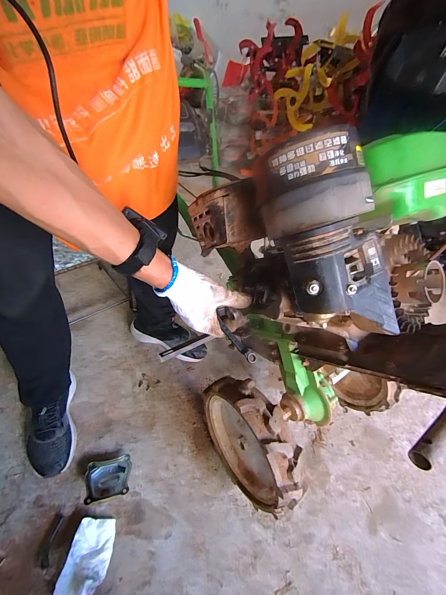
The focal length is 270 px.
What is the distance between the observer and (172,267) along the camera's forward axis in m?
0.389

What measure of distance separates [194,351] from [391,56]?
122.7 cm

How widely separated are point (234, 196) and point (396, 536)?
974 millimetres

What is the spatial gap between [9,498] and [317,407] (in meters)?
0.818

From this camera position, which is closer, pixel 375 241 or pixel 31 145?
pixel 31 145

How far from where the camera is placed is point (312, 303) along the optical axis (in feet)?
1.084

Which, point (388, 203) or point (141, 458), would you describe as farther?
point (141, 458)

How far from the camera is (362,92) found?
1499 millimetres

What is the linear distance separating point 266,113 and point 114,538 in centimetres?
240.8

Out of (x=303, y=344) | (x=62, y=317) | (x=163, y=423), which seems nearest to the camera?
(x=303, y=344)

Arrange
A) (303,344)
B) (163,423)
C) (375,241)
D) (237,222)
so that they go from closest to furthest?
(375,241)
(237,222)
(303,344)
(163,423)

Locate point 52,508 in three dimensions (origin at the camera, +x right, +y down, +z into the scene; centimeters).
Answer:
(-42.4, 52.4, 67.2)

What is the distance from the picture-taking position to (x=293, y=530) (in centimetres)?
70.3

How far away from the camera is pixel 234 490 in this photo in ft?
2.453

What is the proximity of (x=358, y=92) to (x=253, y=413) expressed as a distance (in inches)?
71.95

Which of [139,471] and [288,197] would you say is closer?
[288,197]

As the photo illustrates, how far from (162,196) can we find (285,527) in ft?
2.879

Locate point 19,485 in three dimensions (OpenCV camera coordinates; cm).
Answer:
(-52.6, 48.5, 70.1)

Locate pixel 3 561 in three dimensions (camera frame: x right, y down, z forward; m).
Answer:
(-0.484, 0.581, 0.596)

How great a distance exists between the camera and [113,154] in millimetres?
461

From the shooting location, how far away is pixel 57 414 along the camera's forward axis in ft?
2.454

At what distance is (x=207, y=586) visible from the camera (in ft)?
2.002

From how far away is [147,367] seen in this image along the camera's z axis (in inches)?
39.58
